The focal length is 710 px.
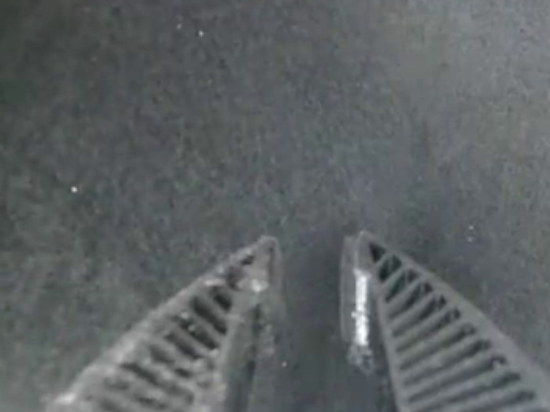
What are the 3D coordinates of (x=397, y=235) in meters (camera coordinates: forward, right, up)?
(0.179, 0.031, -0.008)

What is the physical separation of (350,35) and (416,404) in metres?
0.113

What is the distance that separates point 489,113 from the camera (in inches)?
7.57

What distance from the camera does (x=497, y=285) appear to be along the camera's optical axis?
185 mm

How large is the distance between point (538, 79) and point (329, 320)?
3.71 inches

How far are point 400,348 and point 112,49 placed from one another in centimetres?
9.9

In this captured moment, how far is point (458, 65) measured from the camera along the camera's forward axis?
19.2cm

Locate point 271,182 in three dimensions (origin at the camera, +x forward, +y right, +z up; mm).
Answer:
(171, -1, 6)

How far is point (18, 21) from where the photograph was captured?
0.527 ft

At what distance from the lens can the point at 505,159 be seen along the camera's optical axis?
0.629ft

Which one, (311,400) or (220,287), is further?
(311,400)

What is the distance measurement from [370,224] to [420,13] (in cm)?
6.2

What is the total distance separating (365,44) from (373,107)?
0.017 m

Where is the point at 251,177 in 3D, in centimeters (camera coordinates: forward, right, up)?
(17.0, -0.6, 0.7)

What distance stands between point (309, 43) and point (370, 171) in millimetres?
36

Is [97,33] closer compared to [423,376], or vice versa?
[423,376]

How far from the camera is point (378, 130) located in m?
0.182

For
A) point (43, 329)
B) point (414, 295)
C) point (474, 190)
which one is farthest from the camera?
point (474, 190)

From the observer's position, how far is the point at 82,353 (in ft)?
0.505

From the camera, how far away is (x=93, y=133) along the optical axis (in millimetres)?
162

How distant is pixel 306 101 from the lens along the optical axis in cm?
17.7

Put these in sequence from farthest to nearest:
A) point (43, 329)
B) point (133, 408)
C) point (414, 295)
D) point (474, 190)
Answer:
point (474, 190)
point (43, 329)
point (414, 295)
point (133, 408)

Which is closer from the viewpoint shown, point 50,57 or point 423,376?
point 423,376
